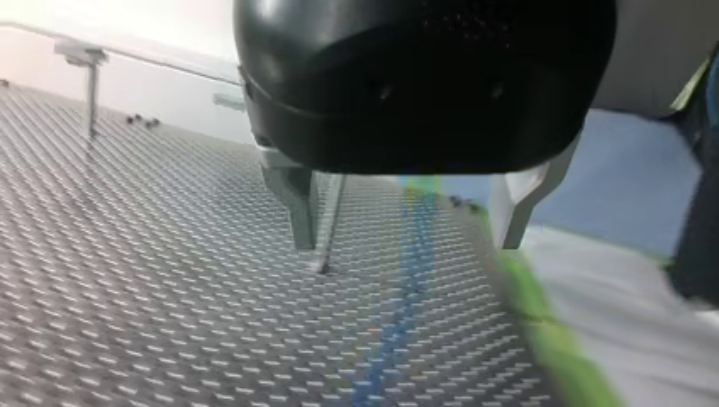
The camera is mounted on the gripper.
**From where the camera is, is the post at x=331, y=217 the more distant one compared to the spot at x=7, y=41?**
No

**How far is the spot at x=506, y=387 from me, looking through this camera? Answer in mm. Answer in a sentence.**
Along the camera's viewing axis, the spot at x=506, y=387 is 372 mm out.

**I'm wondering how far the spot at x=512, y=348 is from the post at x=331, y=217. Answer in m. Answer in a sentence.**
The distance separating the post at x=331, y=217 and the spot at x=512, y=348 is roughly 0.193 m.

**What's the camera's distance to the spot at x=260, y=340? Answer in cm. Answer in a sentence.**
From the viewpoint of this photo, the spot at x=260, y=340 is 35.5 cm away.

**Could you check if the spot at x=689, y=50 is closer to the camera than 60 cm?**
No

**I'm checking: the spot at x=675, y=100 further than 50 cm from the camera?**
Yes

